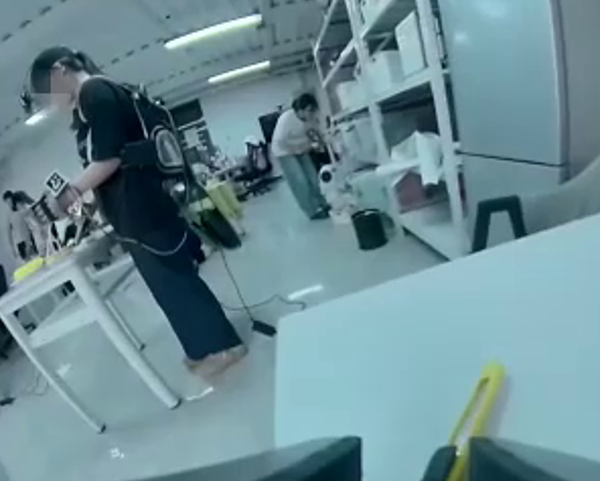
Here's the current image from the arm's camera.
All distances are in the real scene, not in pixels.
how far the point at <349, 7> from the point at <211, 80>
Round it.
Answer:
184 inches
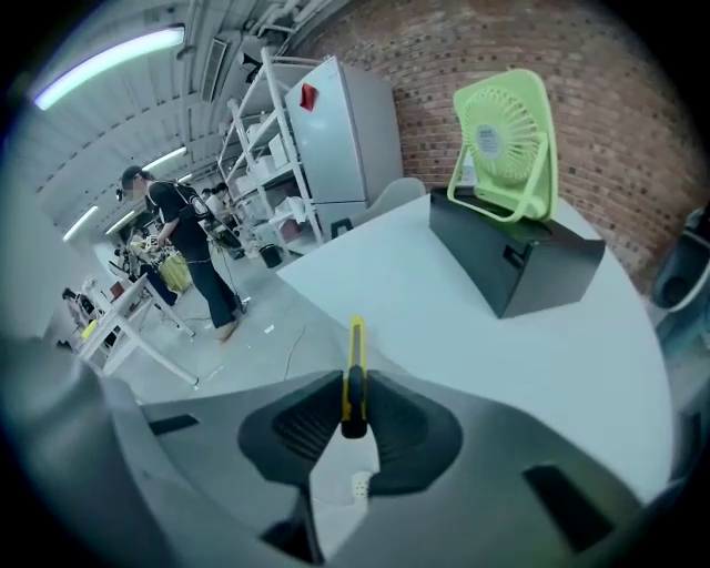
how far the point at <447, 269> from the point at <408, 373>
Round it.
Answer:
6 inches
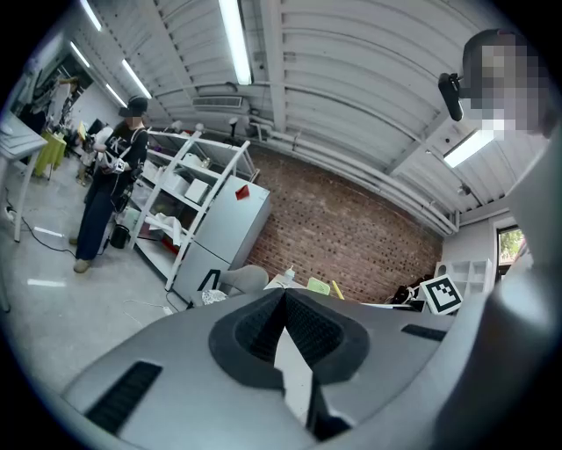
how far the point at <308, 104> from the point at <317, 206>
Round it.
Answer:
60 inches
